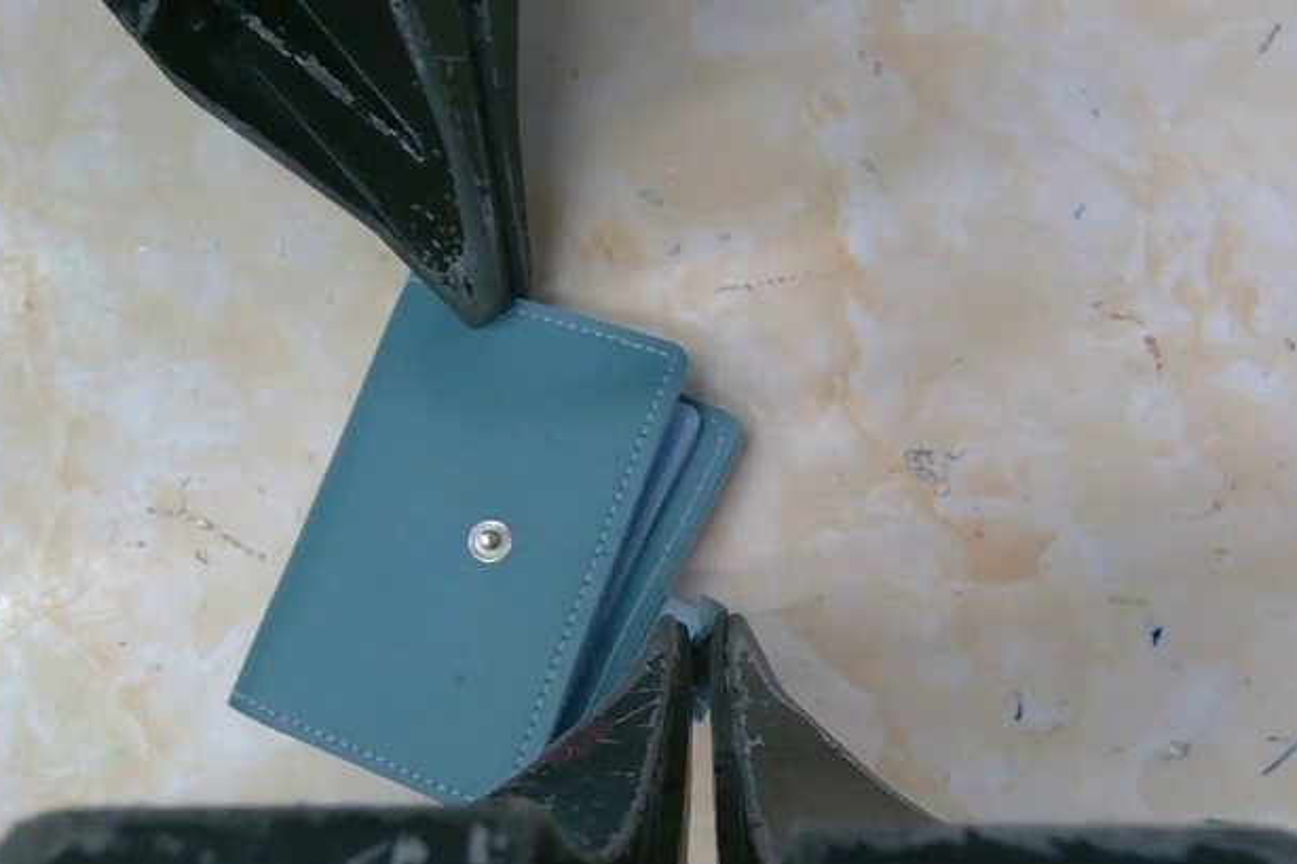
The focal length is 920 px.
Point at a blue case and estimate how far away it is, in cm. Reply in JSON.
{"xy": [436, 655], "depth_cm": 18.8}
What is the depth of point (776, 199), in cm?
20.7
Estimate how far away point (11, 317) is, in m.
0.22
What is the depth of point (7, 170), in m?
0.22
